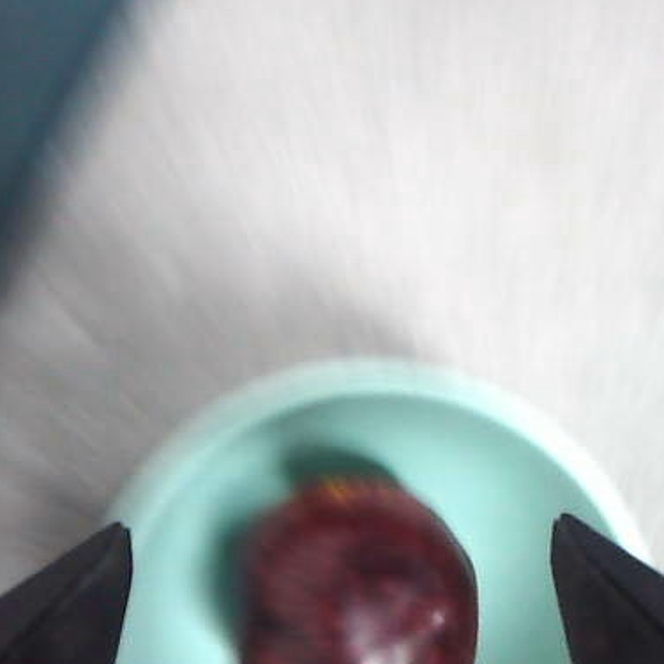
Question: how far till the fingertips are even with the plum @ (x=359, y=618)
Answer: approximately 0.026 metres

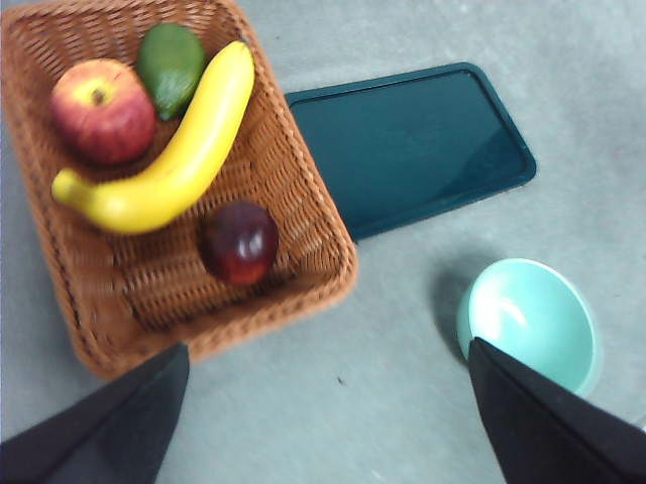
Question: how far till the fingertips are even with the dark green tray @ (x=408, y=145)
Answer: approximately 0.378 metres

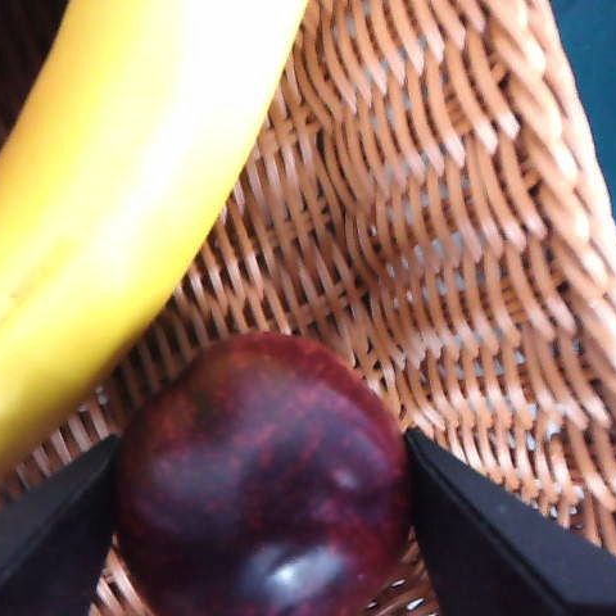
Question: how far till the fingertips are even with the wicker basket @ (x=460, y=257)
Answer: approximately 0.020 metres

